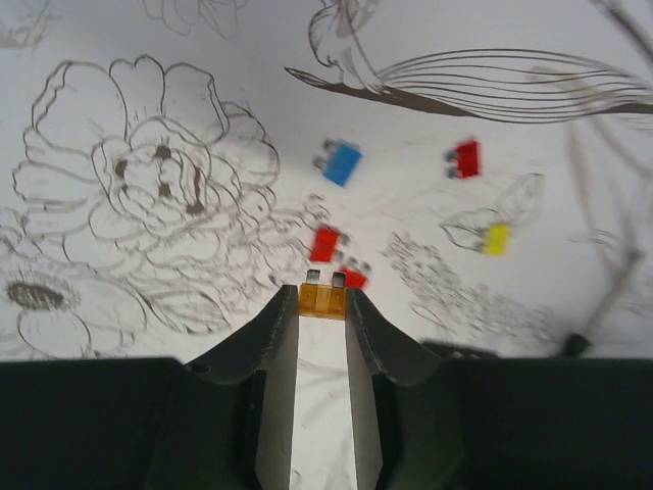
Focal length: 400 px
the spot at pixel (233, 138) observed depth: 182 millimetres
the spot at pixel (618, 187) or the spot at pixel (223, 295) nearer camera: the spot at pixel (223, 295)
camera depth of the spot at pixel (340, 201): 207 millimetres
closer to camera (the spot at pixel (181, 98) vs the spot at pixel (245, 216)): the spot at pixel (181, 98)
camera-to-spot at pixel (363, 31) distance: 176 millimetres
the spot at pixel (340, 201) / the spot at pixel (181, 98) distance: 88 millimetres
